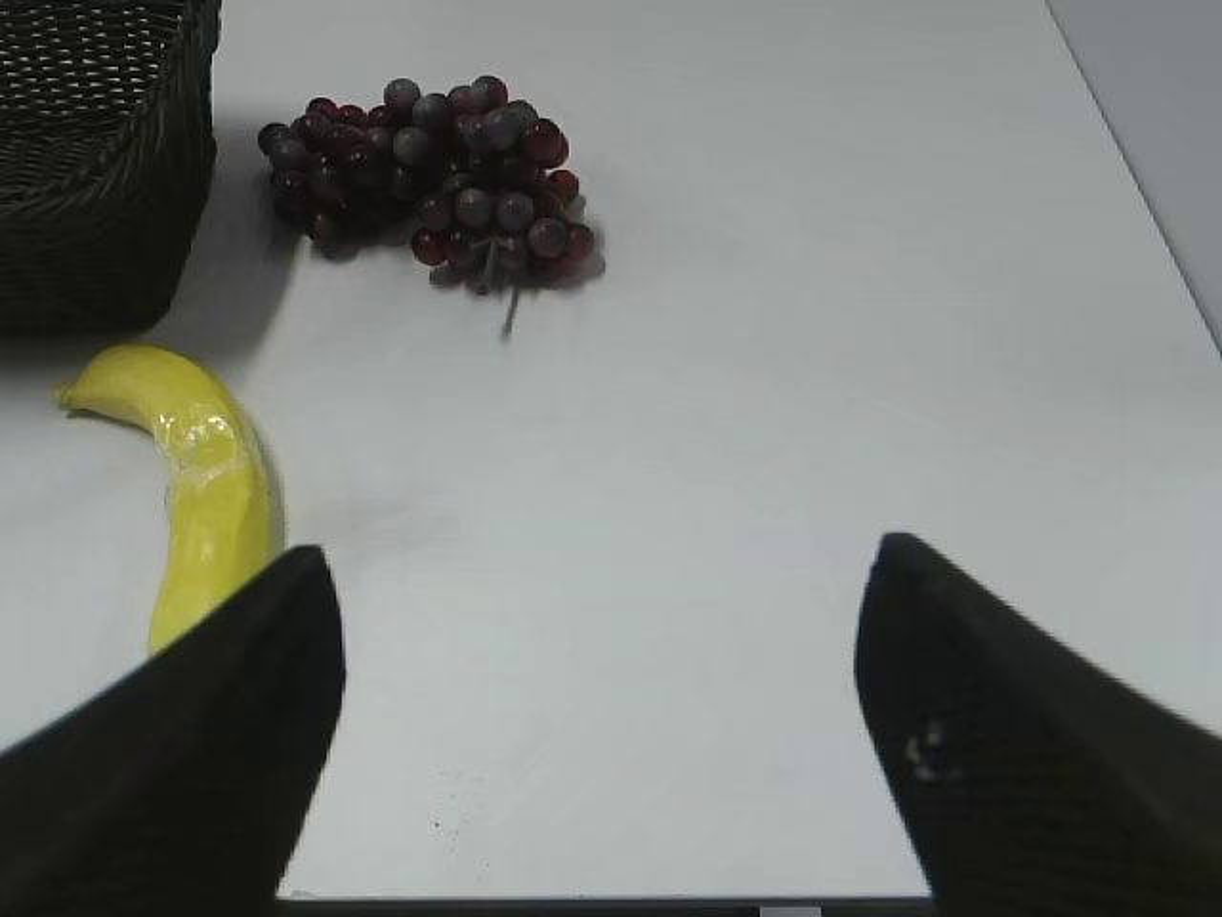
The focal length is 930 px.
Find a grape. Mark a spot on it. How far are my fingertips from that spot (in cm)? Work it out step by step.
Where the fingertips would meet: pixel (606, 620), depth ~ 12.1 cm
Grape: pixel (436, 184), depth ~ 45.2 cm
Forward = object depth - fingertip depth = 45.2 - 12.1 = 33.1 cm
Right of the fingertips ~ -8.5 cm
Down from the fingertips ~ -14.1 cm
Distance = sqrt(forward**2 + right**2 + down**2) = sqrt(33.1**2 + (-8.5)**2 + (-14.1)**2) = 37.0 cm
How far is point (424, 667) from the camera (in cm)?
33.7
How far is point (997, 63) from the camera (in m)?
0.55
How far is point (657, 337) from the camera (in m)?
0.43
